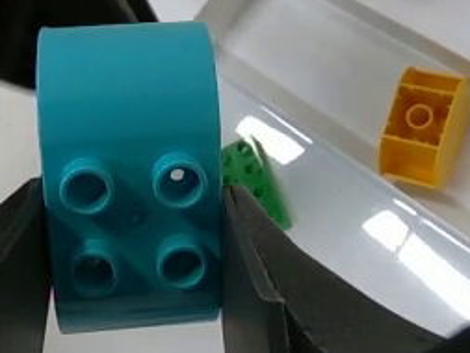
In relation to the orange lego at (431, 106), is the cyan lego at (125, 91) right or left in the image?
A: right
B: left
B
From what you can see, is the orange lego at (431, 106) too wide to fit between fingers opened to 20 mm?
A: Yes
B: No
A
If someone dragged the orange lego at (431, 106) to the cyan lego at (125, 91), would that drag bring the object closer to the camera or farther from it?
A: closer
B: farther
A
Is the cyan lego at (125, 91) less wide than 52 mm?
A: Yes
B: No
A
